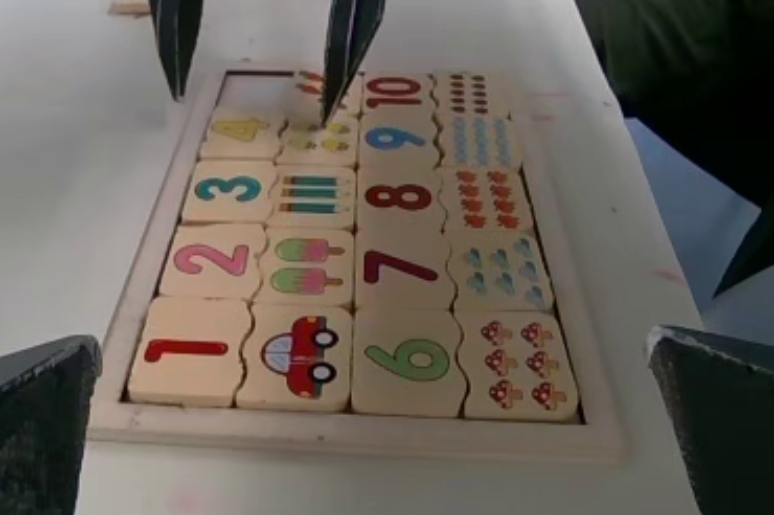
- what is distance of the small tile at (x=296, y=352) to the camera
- 21.9 centimeters
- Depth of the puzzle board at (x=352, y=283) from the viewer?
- 23.9 centimeters
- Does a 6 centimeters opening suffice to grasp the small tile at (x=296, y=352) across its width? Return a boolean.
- true
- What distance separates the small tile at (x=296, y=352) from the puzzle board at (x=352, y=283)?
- 3.1 centimeters
